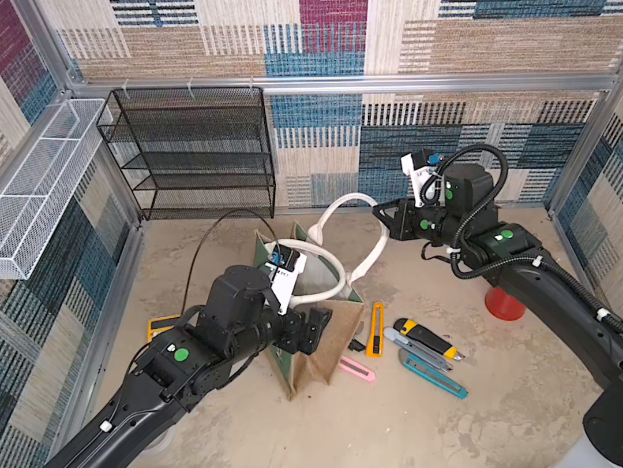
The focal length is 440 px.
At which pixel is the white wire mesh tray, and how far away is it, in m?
(79, 125), 0.937 m
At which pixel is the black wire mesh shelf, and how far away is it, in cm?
(181, 152), 111.4 cm
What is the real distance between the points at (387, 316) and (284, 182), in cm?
46.0
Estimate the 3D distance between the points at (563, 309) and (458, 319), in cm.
50.6
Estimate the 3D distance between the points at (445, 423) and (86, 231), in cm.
90.8
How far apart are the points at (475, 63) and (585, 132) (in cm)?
35.4
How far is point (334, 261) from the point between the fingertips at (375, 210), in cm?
12.0
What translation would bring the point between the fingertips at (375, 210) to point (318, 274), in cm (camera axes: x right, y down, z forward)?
-10.5, 12.1, 7.0
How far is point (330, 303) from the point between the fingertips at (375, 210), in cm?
18.9
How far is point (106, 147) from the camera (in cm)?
89.7
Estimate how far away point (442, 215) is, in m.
0.677
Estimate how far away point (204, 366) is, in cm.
47.9
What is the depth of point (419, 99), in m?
1.016
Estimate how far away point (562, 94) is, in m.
1.010
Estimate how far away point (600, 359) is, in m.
0.478
